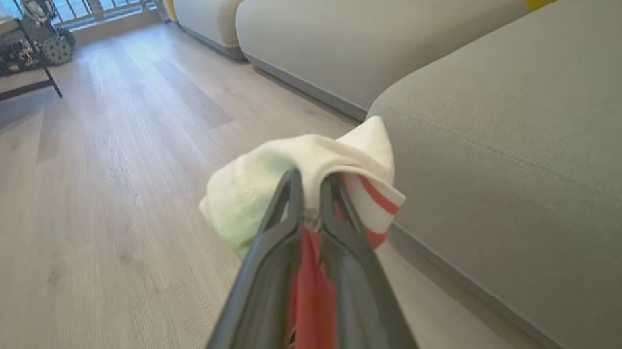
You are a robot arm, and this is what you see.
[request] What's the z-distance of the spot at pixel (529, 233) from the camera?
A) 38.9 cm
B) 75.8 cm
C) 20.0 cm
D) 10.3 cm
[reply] A)
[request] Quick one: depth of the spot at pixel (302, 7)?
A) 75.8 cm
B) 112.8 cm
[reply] B)
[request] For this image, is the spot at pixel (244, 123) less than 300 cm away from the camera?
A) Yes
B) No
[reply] A)
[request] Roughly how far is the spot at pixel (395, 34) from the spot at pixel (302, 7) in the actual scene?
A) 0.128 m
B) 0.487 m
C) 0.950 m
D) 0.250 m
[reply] B)
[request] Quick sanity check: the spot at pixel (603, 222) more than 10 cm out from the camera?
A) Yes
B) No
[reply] A)
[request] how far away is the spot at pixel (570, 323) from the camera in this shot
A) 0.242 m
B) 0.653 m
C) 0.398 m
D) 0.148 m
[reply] C)
